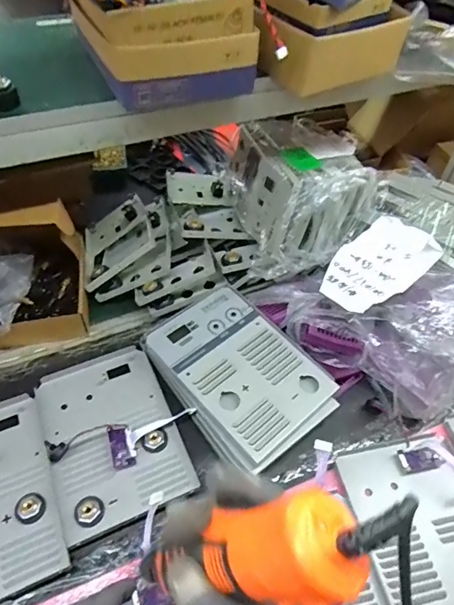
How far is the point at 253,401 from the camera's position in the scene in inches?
26.39

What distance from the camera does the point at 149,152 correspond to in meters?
1.165

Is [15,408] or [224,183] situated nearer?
[15,408]

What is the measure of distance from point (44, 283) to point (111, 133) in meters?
0.375

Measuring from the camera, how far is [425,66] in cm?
63.1

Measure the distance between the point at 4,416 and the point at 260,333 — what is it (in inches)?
16.61

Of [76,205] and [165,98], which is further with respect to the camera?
[76,205]

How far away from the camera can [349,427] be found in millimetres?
720

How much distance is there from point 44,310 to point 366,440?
1.948 ft

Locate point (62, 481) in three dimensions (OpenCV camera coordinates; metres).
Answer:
(-0.229, 0.249, 0.624)

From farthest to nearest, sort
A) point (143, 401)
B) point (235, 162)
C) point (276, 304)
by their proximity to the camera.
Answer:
point (235, 162) > point (276, 304) > point (143, 401)

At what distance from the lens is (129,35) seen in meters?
0.483

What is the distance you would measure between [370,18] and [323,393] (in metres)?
0.523

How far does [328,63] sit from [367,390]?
50.5 cm

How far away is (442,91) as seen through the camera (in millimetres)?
950

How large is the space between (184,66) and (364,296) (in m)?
0.432

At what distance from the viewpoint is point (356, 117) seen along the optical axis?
42.91 inches

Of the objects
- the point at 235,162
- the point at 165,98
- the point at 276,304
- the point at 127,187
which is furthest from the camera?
the point at 127,187

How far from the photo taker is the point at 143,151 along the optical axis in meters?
1.154

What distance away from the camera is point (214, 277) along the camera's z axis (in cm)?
84.1

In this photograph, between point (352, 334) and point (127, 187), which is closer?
point (352, 334)

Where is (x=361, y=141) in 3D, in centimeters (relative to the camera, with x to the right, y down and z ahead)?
(32.3, -38.5, 107.6)

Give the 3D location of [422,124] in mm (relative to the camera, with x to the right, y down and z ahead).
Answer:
(438, -398, 1005)
